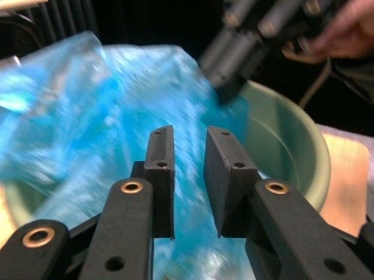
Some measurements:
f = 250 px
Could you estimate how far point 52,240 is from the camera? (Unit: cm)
That's 5.2 cm.
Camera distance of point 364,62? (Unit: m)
It's roughly 0.231 m from the lens.
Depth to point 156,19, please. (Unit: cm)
Point 156,19 sits about 128.8 cm away.
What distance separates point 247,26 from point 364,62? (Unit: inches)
It's about 5.4 in.
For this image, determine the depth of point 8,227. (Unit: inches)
Maybe 13.4 in.
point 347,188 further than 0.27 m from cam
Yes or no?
Yes.
